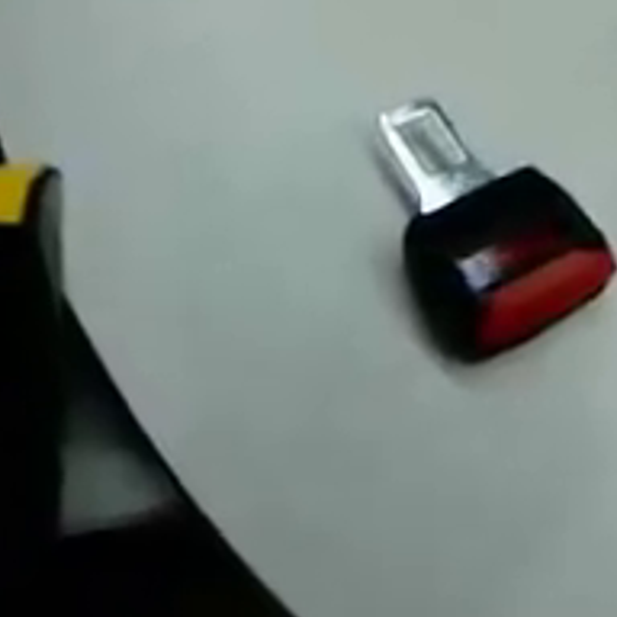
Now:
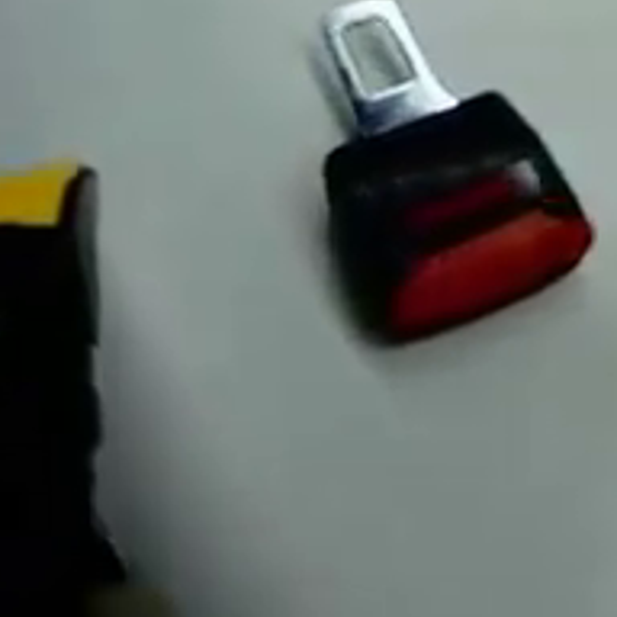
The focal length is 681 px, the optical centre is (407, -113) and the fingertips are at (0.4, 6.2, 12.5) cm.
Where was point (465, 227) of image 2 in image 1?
[523, 266]
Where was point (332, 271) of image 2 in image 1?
[415, 312]
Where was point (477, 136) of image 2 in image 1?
[522, 199]
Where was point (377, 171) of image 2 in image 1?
[446, 233]
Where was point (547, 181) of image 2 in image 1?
[581, 227]
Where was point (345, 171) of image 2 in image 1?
[420, 235]
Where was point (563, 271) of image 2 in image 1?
[593, 296]
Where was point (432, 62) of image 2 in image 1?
[472, 149]
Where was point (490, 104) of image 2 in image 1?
[527, 175]
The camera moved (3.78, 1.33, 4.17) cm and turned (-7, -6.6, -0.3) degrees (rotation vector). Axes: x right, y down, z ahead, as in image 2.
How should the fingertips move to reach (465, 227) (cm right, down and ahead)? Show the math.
Same point in image 1: (523, 266)
Lens distortion: too large to triangulate
Depth by eye: about 12.4 cm
Right of the camera: about 1.2 cm
Down from the camera: about 6.8 cm
From the fingertips = (right, down, depth) - fingertips = (1.2, 6.8, 12.4) - (0.4, 6.2, 12.5) = (0.8, 0.6, -0.1) cm
Between the fingers? yes
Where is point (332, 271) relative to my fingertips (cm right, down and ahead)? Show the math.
Same point in image 1: (415, 312)
Lens distortion: large, but it mostly cancels out here
With the camera's turn undone = (415, 312) rotated by (7, 6.6, 0.3) degrees = (489, 207)
Parallax in x = 489 - 332 = 157 px
Pixels from centre = 489 - 407 = 82 px
Depth = (focal length * move right - pixels from centre * move ahead) / parallax = (681 * 3.78 - 82 * 4.17) / 157 = (2574.18 - 341.94) / 157 = 2232.24 / 157 = 14.2 cm
Right of the camera: about -1.8 cm
Down from the camera: about 9.1 cm
From the fingertips = (right, down, depth) - fingertips = (-1.8, 9.1, 14.2) - (0.4, 6.2, 12.5) = (-2.2, 2.9, 1.7) cm
Between the fingers? no
